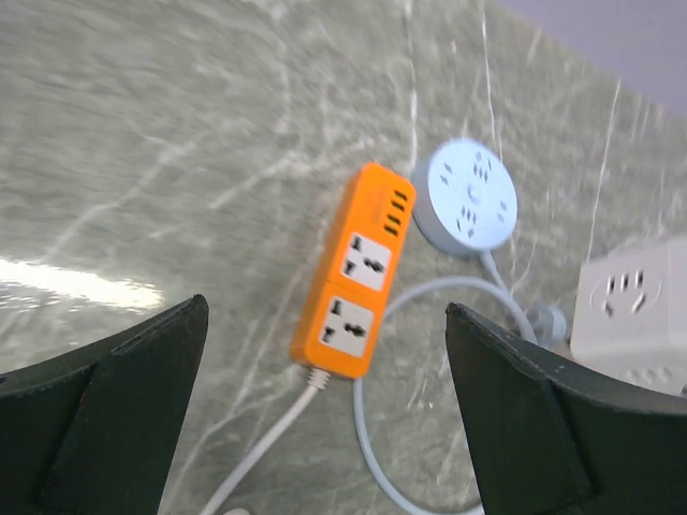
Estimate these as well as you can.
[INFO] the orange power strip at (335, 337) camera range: 284 millimetres.
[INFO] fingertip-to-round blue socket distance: 245 millimetres.
